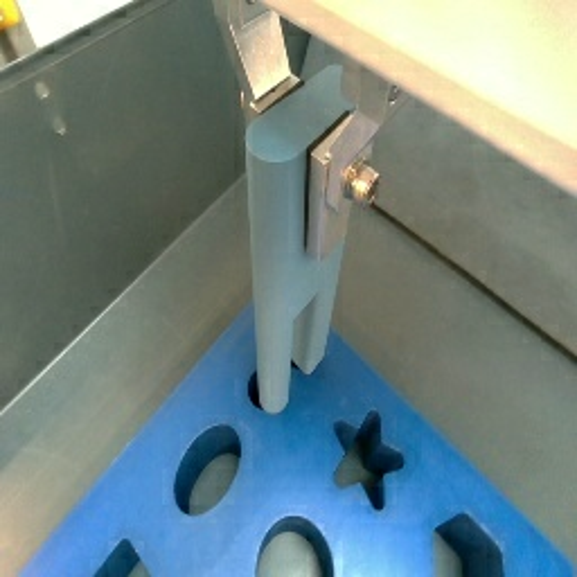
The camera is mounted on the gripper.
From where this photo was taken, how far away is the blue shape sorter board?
around 26 centimeters
